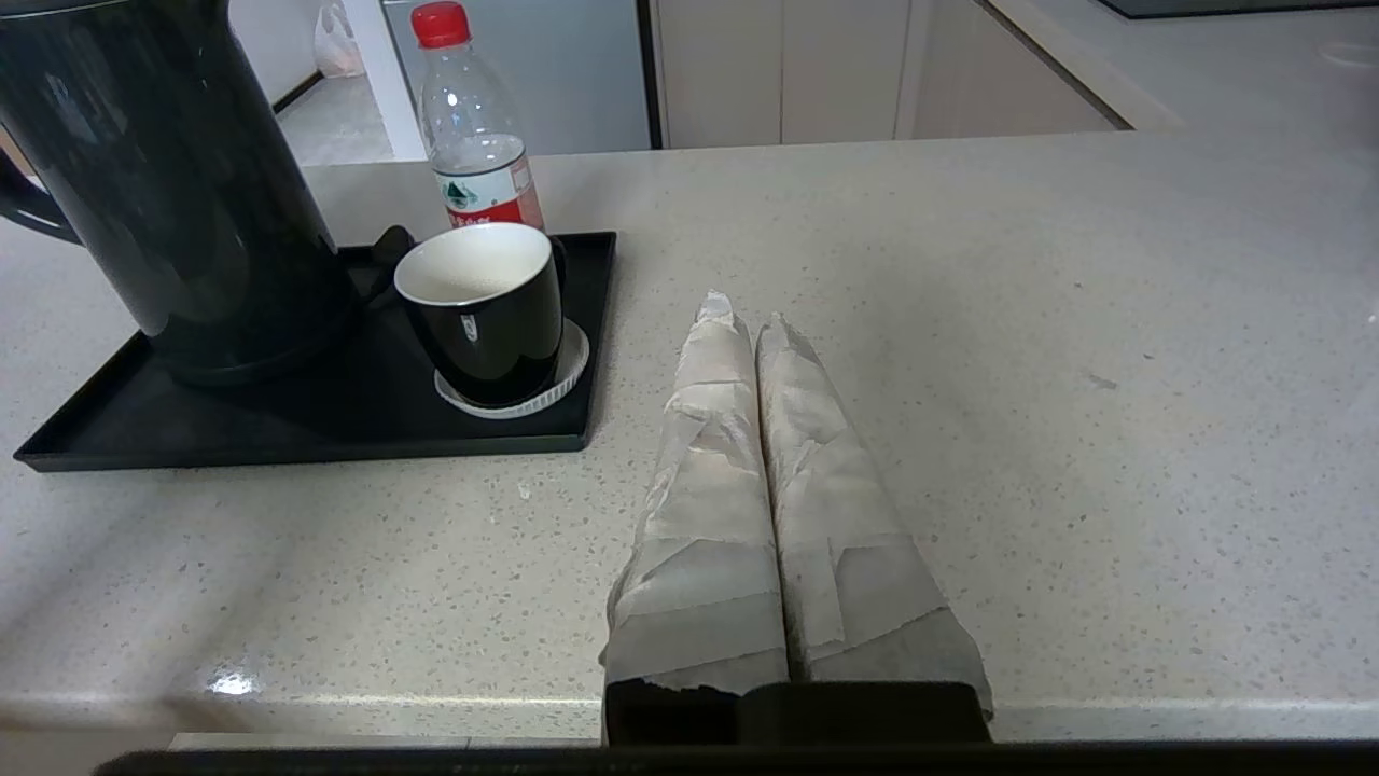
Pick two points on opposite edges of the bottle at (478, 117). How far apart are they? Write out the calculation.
Physical size ~ 6.0 cm
Edges: (423, 131), (515, 109)
Size in pixels = sqrt((515 - 423)**2 + (131 - 109)**2) = 95 px
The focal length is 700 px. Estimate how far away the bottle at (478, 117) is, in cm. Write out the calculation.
Depth = focal length * physical size / size in pixels = 700 * 6.0 / 95 = 44.2 cm
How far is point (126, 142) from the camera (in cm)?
37.7
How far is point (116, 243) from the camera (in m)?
0.407
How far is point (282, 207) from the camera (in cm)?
45.6
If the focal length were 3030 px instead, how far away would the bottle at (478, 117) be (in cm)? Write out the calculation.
Depth = focal length * physical size / size in pixels = 3030 * 6.0 / 95 = 191.4 cm
